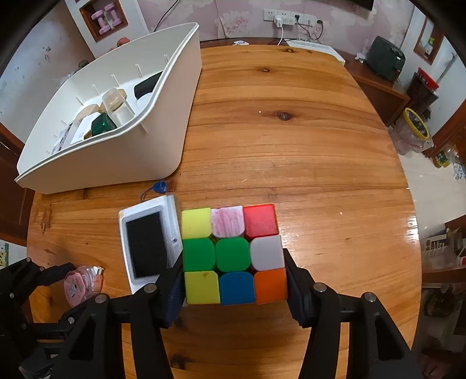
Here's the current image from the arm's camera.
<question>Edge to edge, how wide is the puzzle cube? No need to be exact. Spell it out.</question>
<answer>Two centimetres</answer>
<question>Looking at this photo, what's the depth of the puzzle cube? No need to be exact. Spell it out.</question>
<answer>Nine centimetres</answer>
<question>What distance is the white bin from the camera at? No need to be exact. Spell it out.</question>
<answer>Eleven centimetres</answer>
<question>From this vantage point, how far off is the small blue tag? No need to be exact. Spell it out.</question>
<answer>Sixteen centimetres</answer>
